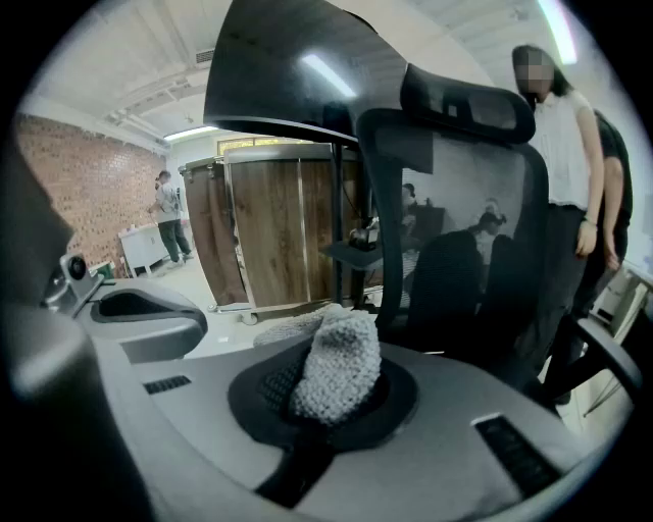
Query: how much further is the point at (286, 205) than the grey knitted cloth near (335, 364) from the cam
Answer in cm. Leave out the unit.
Result: 67.8
Query: Compare the point at (252, 213) with the point at (417, 188): which one is closer to the camera?
Result: point at (417, 188)
Query: Would you say the point at (361, 131) lies more than 40 cm from where the camera is? Return a boolean.
Result: False
Query: the depth at the point at (407, 207) in cm? Leave out the unit.
Result: 23.7
Query: Tell which is farther away: the point at (246, 362) or the point at (352, 146).
Result: point at (352, 146)
